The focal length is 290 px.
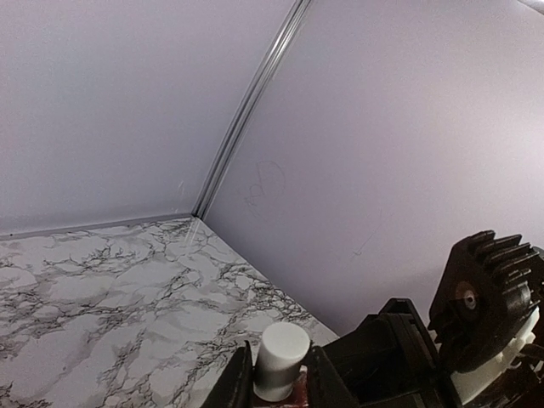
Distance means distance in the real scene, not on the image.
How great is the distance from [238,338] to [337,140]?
48.1cm

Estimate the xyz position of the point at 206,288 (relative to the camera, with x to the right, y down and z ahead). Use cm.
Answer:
(-14.6, 16.3, 56.7)

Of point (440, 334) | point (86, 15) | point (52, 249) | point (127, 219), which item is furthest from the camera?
point (127, 219)

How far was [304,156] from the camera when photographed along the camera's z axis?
69.9 cm

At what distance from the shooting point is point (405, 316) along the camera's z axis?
0.470 ft

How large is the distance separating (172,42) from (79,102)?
8.61 inches

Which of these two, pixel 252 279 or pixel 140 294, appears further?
pixel 252 279

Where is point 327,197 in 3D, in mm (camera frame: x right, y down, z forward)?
(120, -29, 678)

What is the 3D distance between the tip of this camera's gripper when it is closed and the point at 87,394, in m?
0.342

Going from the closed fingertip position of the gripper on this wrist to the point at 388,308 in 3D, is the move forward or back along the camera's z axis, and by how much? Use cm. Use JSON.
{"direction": "forward", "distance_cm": 6.3}

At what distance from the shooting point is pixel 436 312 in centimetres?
10.5

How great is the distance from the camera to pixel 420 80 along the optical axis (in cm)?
54.3

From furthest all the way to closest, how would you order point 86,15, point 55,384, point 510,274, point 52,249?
point 52,249, point 86,15, point 55,384, point 510,274

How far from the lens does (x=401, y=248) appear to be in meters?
0.597

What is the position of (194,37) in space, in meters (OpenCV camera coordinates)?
(-0.176, -0.363, 0.516)

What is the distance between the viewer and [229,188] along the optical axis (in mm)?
820

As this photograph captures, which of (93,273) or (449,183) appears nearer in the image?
(93,273)

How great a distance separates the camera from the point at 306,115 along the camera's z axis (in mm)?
688

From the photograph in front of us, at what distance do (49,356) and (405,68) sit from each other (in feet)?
2.761

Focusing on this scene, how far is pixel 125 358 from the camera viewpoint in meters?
0.335

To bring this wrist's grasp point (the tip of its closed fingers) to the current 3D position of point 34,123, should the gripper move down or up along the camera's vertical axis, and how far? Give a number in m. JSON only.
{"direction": "up", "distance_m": 0.201}

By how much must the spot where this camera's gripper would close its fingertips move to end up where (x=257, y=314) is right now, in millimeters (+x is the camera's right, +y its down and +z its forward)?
(-43, 163, 477)

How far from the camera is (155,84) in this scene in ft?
1.705

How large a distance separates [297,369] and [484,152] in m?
0.616

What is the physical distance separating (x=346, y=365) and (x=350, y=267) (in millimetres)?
560

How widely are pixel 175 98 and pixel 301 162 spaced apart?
1.112 feet

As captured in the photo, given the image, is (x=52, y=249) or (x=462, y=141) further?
(x=462, y=141)
